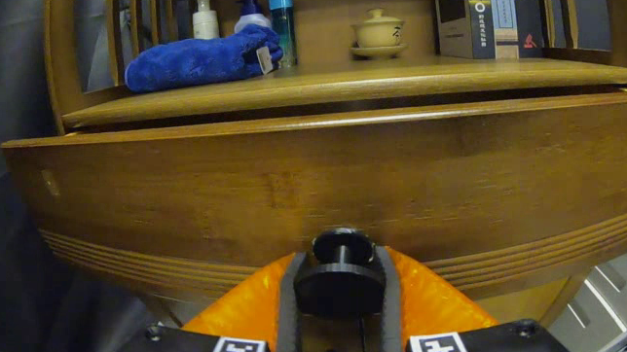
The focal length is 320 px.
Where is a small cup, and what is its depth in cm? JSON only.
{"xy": [378, 33], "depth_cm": 46.2}
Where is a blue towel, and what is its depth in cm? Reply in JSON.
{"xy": [188, 62], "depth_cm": 32.0}
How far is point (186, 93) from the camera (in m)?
0.270
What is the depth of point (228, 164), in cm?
14.8
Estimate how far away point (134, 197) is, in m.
0.159
